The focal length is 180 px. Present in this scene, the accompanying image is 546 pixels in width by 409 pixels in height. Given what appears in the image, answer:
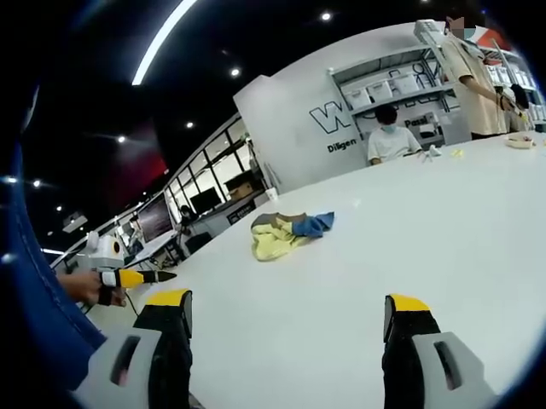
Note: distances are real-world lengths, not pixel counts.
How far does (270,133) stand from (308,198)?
2.41 metres

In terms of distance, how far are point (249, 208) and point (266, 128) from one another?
1409 millimetres

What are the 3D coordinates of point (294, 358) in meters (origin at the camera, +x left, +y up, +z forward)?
(-0.012, -0.164, 0.156)

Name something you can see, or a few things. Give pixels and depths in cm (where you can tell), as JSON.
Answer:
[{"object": "garment", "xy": [286, 233], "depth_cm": 46.0}, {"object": "seated person", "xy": [388, 136], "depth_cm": 137.9}, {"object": "standing person", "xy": [473, 77]}, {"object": "paper cup", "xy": [271, 195], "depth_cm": 124.9}]

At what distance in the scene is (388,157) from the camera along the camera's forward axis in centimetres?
140.4

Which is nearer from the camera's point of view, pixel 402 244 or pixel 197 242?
pixel 402 244

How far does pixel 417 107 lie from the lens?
172.0cm

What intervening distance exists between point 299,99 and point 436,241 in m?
2.97

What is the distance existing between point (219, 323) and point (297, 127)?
2947 mm

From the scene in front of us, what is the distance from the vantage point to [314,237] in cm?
44.9

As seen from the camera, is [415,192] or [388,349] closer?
[388,349]

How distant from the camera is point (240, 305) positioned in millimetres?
297

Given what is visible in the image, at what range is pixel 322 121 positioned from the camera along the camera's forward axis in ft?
8.36

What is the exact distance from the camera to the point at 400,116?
191.0cm

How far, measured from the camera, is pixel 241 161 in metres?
4.19

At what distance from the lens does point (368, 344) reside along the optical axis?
5.33 inches

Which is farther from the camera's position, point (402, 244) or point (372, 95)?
point (372, 95)

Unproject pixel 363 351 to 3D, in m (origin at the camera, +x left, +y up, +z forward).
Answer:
(-0.081, -0.140, 0.131)
